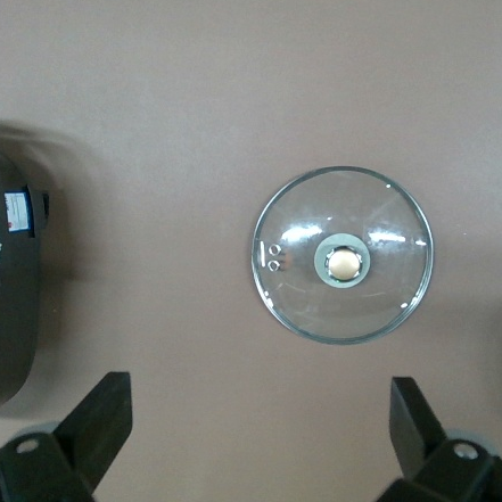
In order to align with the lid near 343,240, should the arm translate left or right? right
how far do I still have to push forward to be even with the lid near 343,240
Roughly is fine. approx. 40 cm
